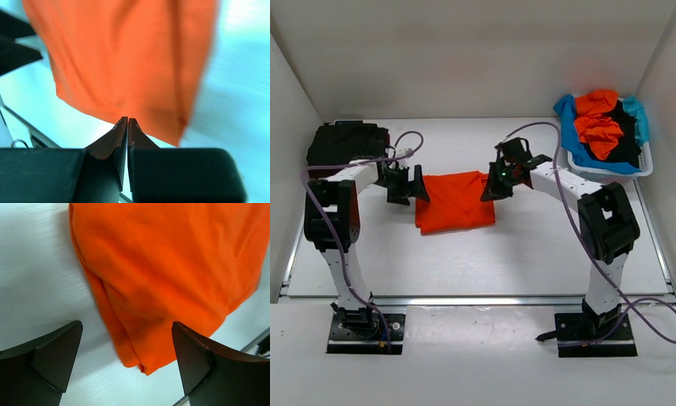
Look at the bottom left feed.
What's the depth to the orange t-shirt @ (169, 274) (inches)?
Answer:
5.7 inches
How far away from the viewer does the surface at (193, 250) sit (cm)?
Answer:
14.6 centimetres
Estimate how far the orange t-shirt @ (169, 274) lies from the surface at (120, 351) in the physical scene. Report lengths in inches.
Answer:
3.9 inches
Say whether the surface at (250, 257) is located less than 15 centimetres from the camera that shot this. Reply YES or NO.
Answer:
NO
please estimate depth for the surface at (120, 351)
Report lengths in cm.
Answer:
18.5 centimetres
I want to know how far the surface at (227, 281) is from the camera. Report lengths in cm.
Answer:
19.2 centimetres
